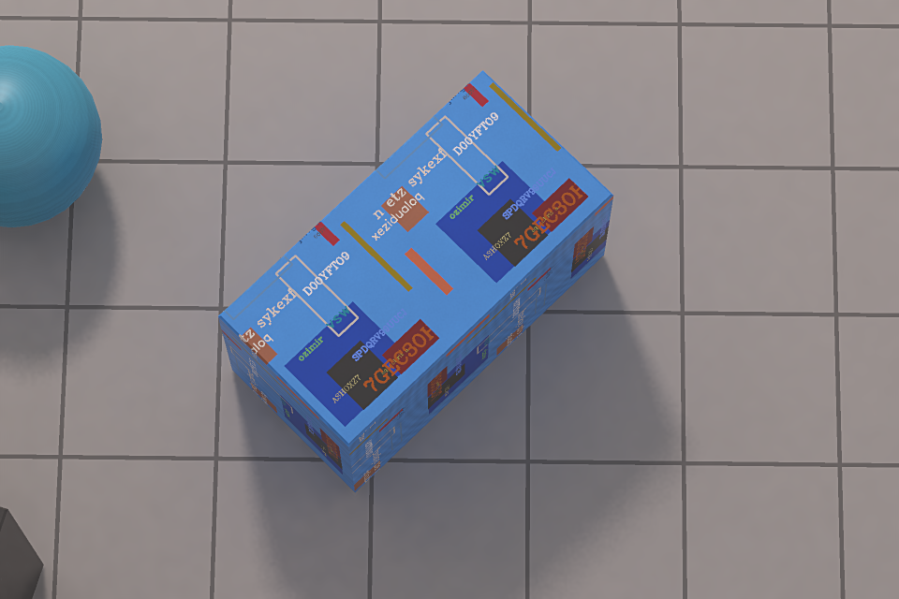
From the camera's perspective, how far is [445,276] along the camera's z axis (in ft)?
3.64

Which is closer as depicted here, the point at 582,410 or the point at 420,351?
the point at 420,351

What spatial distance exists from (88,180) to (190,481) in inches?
4.59

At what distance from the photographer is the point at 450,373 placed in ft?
3.72

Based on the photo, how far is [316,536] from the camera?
116.1 cm

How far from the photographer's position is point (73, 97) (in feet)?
3.77

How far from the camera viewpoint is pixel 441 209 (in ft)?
3.66

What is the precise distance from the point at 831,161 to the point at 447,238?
172mm

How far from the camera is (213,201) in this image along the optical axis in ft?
3.92

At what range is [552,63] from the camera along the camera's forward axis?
121.1 centimetres

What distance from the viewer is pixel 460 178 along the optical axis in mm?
1119

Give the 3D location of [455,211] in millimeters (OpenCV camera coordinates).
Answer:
(2, -31, 1116)

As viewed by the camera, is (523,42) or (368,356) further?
(523,42)

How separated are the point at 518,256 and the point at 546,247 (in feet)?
0.03

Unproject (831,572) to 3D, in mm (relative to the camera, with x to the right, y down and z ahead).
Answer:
(139, 99, 1157)

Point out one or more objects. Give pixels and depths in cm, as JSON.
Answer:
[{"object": "box", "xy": [418, 280], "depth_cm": 110.9}]

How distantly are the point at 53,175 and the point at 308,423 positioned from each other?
0.424 feet
